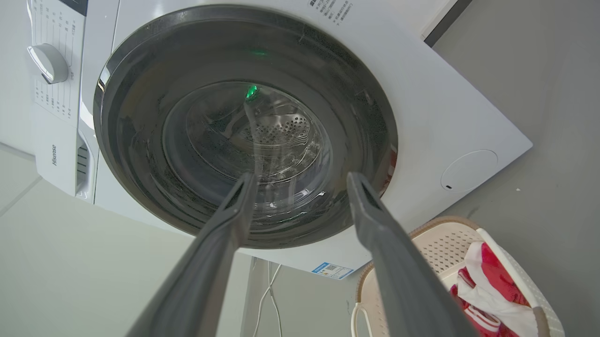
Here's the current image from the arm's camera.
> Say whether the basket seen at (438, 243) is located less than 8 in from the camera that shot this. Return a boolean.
false
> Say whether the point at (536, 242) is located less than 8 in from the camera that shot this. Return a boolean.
false
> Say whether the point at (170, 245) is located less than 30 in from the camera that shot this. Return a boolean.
false
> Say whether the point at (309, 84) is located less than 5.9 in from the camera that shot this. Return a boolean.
false
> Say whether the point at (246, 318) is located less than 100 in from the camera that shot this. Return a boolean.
true
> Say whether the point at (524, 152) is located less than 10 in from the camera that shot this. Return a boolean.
false
